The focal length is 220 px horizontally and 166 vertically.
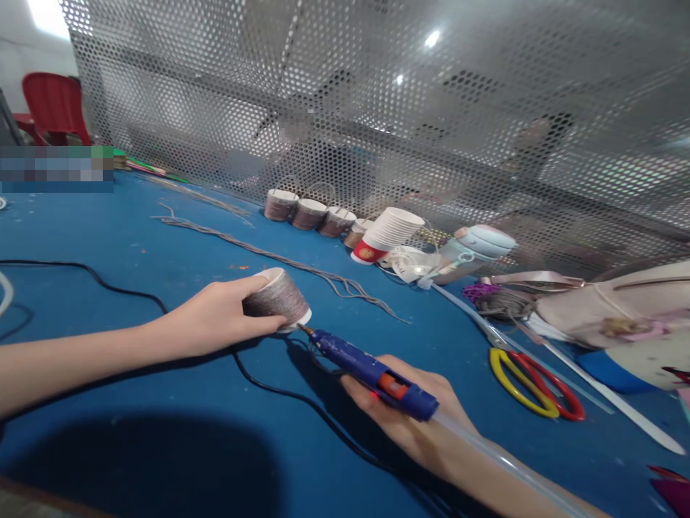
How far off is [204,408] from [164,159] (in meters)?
0.675

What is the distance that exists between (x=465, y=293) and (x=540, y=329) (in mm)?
144

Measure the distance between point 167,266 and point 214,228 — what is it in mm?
147

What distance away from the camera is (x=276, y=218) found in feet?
1.633

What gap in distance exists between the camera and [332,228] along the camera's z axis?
52.5 cm

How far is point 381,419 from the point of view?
0.175 m

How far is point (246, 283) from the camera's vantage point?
180 millimetres

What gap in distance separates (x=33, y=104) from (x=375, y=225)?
2.304m

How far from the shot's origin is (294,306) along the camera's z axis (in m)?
0.223

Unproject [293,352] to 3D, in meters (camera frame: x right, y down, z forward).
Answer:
(-0.057, 0.136, 0.240)

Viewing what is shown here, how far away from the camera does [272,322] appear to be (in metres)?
0.186

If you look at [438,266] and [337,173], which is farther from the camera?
[337,173]

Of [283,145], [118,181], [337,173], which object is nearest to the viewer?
[118,181]

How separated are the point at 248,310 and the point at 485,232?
1.489 feet

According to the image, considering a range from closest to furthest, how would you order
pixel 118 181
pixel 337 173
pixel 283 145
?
pixel 118 181, pixel 283 145, pixel 337 173

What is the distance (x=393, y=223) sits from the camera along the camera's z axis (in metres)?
0.431

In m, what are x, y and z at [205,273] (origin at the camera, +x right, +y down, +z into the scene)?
(-0.189, 0.027, 0.268)

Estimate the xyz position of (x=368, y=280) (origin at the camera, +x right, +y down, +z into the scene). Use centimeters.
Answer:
(3.7, 5.3, 44.8)

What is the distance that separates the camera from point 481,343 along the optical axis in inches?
16.90

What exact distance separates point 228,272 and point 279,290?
0.440ft

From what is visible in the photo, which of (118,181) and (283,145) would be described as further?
(283,145)

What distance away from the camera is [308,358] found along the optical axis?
244mm

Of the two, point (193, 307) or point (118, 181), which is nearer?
point (193, 307)
